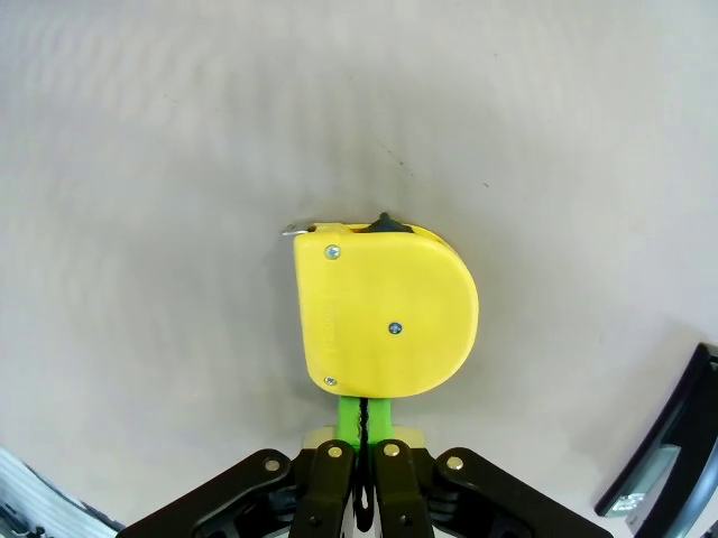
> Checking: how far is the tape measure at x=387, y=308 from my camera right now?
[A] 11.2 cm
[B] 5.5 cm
A
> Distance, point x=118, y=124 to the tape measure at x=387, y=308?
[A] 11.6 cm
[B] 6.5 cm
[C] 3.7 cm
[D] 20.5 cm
A
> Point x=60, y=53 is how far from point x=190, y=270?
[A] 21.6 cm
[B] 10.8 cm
B
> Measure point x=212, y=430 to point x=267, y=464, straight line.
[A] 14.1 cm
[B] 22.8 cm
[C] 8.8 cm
C
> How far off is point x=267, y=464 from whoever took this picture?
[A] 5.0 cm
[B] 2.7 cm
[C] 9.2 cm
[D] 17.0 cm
C
